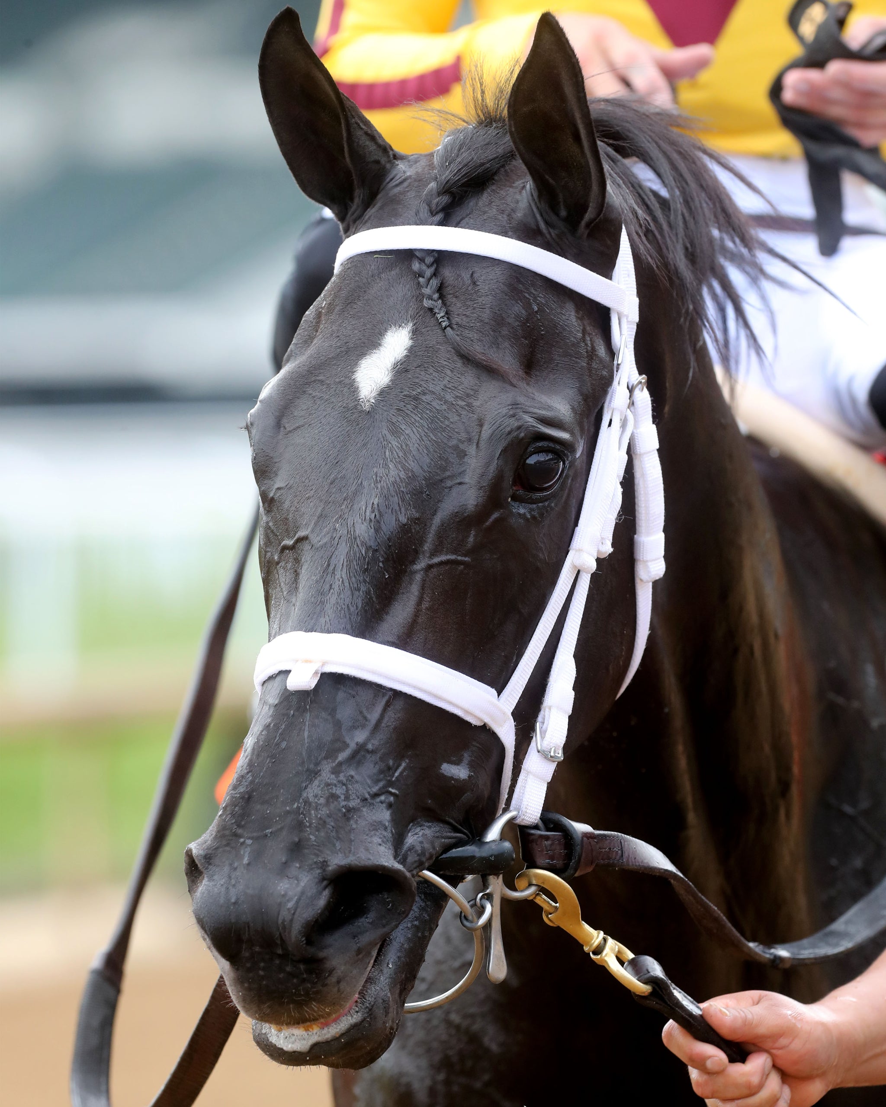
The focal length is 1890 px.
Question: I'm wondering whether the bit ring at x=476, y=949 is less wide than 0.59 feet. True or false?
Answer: true

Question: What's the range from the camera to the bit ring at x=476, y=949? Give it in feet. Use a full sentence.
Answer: The image puts the bit ring at x=476, y=949 at a depth of 4.2 feet.

